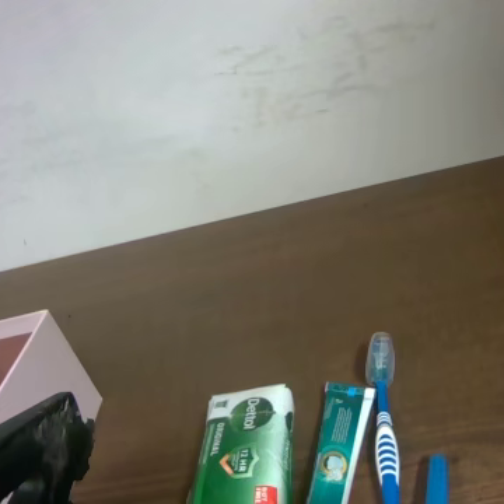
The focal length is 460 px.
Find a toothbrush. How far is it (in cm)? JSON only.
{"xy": [380, 359], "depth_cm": 31.1}
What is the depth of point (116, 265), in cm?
57.4
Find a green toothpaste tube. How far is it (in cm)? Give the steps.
Position in the image: (346, 410)
Edge pixels: (318, 442), (361, 449)
Apparent size = √((361 - 318)² + (449 - 442)²) = 44 px
Real size ≈ 2.5 cm
Distance = focal length · real size / apparent size = 460 · 2.5 / 44 = 26.1 cm
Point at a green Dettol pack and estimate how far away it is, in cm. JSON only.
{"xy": [242, 476], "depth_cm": 24.2}
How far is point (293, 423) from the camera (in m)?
0.30
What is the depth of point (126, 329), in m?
0.45
